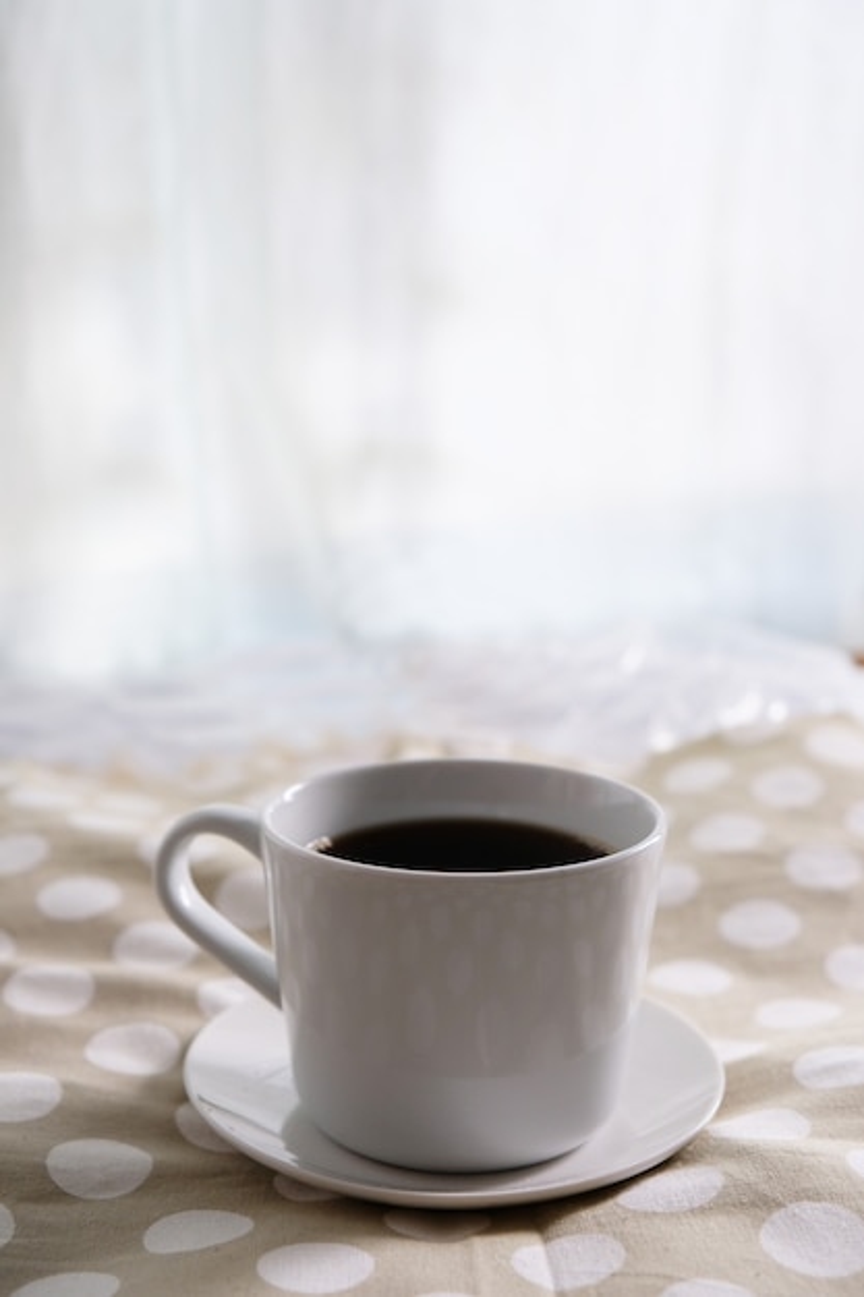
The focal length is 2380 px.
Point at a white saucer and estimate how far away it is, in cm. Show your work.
Location: (301, 1153)
Endpoints: (193, 1103), (707, 1119)
Size in the image = sqrt((707 - 193)^2 + (1119 - 1103)^2) = 514 px
Physical size: about 12.3 cm
Distance from the camera = focal length * physical size / size in the image = 2380 * 12.3 / 514 = 57.0 cm
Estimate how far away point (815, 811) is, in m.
0.770
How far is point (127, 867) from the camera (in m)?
0.716
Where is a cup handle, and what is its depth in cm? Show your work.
Location: (202, 908)
Endpoints: (187, 815), (276, 1005)
Size in the image = sqrt((276 - 187)^2 + (1005 - 815)^2) = 210 px
Physical size: about 5.3 cm
Distance from the camera = focal length * physical size / size in the image = 2380 * 5.3 / 210 = 60.1 cm
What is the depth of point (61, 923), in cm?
68.9
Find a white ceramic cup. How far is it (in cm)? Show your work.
Location: (444, 958)
Endpoints: (158, 858), (630, 1028)
Size in the image = sqrt((630 - 158)^2 + (1028 - 858)^2) = 502 px
Physical size: about 11.4 cm
Distance from the camera = focal length * physical size / size in the image = 2380 * 11.4 / 502 = 54.0 cm
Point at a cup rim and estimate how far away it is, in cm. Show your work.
Location: (465, 765)
Endpoints: (262, 815), (664, 819)
Size in the image = sqrt((664 - 262)^2 + (819 - 815)^2) = 402 px
Physical size: about 10.0 cm
Distance from the camera = focal length * physical size / size in the image = 2380 * 10.0 / 402 = 59.2 cm
